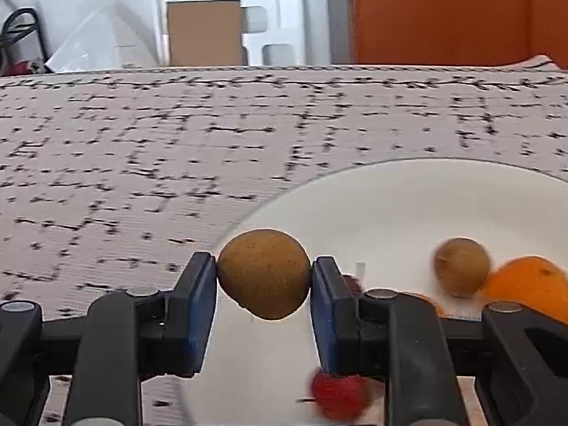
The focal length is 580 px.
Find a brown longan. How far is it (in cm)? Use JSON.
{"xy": [263, 273], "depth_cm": 13.2}
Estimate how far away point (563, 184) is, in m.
0.249
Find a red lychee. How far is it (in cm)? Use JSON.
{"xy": [338, 394], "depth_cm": 18.6}
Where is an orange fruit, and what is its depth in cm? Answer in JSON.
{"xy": [532, 285], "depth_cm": 19.7}
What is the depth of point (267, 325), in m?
0.230
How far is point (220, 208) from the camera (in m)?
0.325
